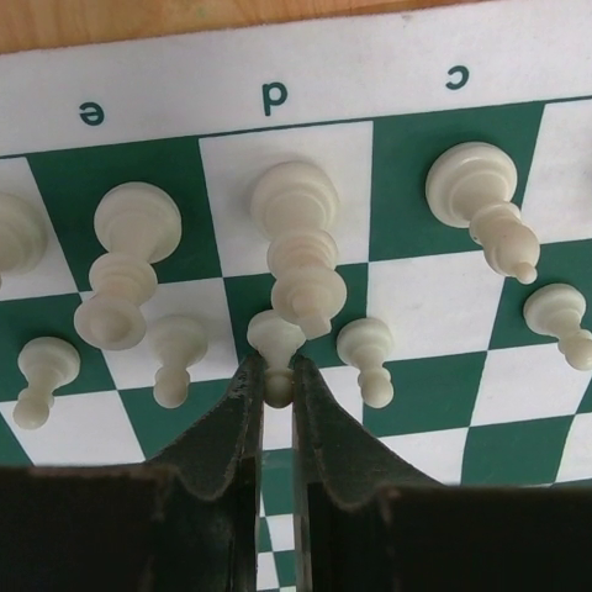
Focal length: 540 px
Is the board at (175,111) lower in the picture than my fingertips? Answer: No
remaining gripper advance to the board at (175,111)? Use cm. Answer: About 1.8 centimetres
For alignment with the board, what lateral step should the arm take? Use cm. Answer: 2.1 centimetres to the left
